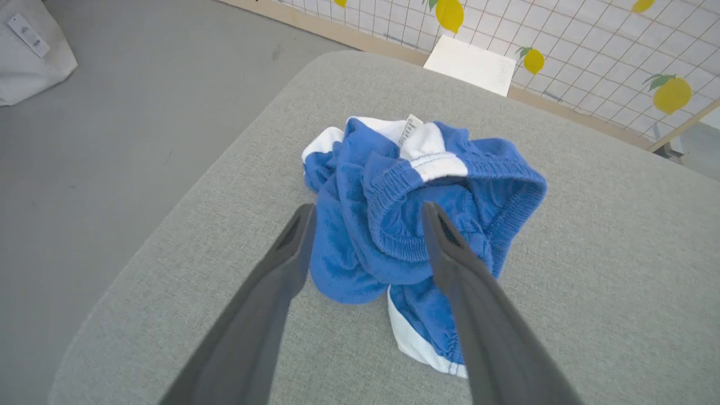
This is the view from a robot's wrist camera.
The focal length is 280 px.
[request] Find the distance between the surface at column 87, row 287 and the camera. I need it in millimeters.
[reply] 562
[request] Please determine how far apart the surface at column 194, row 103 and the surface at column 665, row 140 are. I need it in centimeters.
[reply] 133
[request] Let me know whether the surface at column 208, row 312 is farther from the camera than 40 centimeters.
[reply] No
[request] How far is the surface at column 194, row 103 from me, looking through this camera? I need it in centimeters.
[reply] 80
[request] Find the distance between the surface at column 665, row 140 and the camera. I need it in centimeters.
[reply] 71
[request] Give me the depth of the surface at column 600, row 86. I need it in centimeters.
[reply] 69
